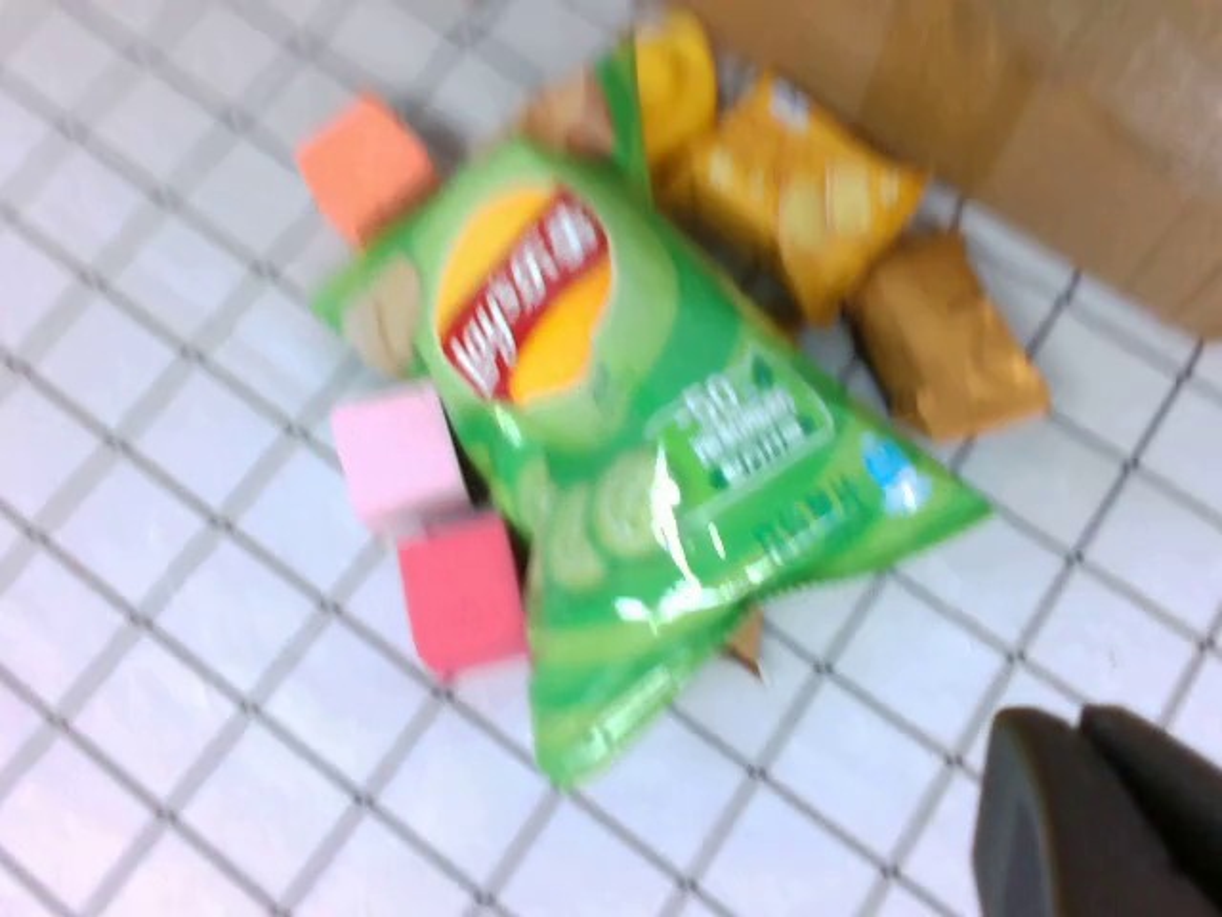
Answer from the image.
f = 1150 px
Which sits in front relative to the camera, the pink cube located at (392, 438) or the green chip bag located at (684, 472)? the green chip bag
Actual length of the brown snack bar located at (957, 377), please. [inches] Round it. 3 inches
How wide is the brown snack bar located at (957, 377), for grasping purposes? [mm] 47 millimeters
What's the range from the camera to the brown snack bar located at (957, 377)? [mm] 401 millimeters
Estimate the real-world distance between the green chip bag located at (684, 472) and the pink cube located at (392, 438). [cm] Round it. 11 centimeters
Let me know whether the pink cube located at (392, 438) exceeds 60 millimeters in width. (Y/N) N
